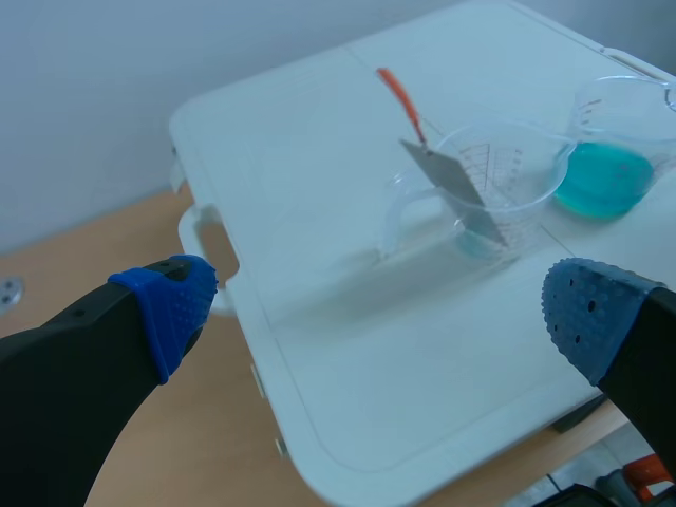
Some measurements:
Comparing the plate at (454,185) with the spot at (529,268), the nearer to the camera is the plate at (454,185).
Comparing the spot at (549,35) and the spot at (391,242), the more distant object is the spot at (549,35).
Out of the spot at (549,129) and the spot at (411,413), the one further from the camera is the spot at (549,129).
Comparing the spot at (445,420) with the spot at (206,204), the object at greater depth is the spot at (206,204).
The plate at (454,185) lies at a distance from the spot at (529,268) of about 11 centimetres.
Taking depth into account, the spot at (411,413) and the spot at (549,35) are 55 centimetres apart.
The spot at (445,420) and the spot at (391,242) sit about 16 centimetres from each other.
